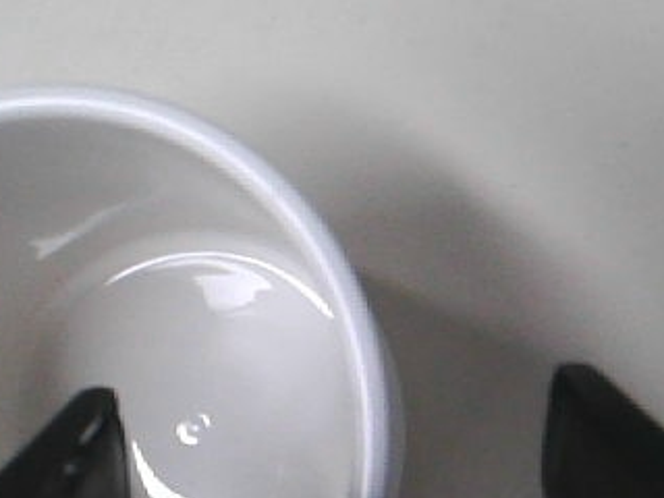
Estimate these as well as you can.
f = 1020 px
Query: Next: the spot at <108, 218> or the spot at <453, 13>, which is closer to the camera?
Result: The spot at <108, 218> is closer.
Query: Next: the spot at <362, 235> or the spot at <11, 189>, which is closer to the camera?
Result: The spot at <11, 189> is closer.
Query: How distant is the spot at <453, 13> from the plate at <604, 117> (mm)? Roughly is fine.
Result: Close to 40 millimetres.
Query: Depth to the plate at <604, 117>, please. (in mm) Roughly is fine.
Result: That's 214 millimetres.
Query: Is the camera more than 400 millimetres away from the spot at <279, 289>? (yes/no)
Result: no
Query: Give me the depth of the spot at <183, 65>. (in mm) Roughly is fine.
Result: The spot at <183, 65> sits about 229 millimetres away.
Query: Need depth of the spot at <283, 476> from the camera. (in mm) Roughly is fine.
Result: Looks like 212 millimetres.
